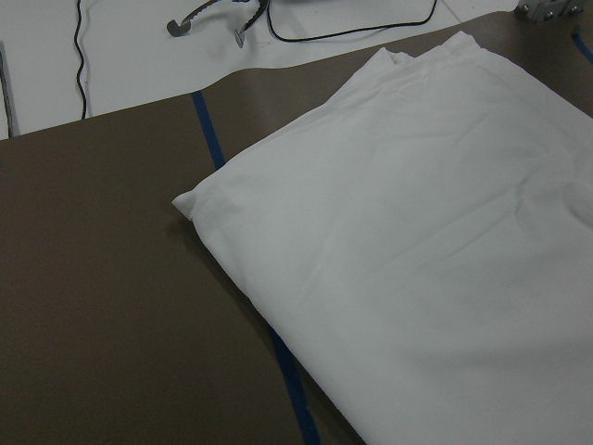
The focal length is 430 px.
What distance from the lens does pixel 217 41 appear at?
0.618 m

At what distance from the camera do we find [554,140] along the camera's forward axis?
390 mm

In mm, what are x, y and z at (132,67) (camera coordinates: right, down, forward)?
(-225, -217, 592)

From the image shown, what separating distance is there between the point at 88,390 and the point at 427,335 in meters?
0.234

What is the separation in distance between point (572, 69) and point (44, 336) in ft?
1.746

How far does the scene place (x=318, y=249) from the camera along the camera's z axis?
1.111 feet

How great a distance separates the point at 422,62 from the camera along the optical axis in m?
0.435

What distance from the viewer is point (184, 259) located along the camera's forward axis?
0.335 m

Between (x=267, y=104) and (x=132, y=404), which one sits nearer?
(x=132, y=404)

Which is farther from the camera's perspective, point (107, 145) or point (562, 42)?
point (562, 42)

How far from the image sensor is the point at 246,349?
0.984ft

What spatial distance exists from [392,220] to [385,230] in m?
0.011

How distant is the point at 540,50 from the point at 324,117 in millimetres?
250

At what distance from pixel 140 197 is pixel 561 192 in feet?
1.161

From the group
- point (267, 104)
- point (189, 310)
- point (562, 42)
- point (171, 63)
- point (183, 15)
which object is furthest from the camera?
point (183, 15)

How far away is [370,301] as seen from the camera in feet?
1.037

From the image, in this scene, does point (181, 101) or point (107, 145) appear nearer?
point (107, 145)

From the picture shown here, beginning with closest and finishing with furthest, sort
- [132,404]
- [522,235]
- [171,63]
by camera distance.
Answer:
[132,404], [522,235], [171,63]

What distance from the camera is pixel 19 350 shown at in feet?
0.982

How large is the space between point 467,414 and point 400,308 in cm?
7.9

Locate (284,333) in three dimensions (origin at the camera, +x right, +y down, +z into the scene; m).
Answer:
(-0.008, 0.076, 0.301)

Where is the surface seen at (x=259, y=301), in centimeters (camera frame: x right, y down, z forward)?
(-2.6, 5.5, 30.7)

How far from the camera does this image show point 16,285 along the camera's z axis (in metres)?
0.323
